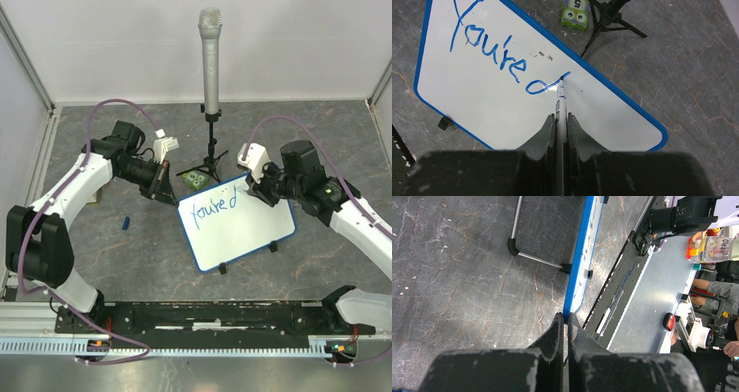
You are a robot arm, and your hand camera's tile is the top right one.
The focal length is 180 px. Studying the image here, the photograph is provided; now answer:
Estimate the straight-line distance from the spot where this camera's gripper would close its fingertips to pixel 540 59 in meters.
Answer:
0.07

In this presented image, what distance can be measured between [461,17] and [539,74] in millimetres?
101

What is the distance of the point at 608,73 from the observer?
352 millimetres

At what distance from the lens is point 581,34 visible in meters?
0.34

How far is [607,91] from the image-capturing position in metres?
0.18

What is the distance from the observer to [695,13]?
0.39 metres

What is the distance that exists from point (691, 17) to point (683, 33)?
42 mm

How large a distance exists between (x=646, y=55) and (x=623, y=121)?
233 millimetres

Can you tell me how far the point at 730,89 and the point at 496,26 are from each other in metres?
0.51

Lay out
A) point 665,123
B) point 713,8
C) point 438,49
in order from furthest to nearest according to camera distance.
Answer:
point 713,8 → point 665,123 → point 438,49

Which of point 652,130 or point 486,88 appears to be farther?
point 486,88

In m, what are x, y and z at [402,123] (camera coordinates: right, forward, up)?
(-0.265, 0.286, -0.042)

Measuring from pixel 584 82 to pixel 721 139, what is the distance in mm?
406

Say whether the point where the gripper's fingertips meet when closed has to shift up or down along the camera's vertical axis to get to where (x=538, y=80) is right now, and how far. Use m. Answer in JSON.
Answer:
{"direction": "up", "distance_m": 0.037}

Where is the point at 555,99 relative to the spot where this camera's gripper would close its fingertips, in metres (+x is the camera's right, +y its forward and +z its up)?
(-0.008, 0.054, 0.016)

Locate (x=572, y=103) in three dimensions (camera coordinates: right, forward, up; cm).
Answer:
(0.9, 20.1, -0.6)

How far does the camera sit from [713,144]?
38.9cm

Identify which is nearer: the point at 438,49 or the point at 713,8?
the point at 438,49

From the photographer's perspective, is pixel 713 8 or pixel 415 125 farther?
pixel 713 8

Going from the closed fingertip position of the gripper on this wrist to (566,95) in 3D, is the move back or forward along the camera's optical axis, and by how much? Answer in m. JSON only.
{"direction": "forward", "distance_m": 0.048}

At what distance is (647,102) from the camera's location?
36.4 centimetres

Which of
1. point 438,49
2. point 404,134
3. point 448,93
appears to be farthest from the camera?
point 404,134

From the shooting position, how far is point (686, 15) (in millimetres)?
390

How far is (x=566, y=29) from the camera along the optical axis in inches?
13.40

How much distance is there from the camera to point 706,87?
0.39 meters

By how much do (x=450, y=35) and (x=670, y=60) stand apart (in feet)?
1.31

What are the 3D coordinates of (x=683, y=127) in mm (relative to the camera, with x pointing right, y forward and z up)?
(256, 377, -64)
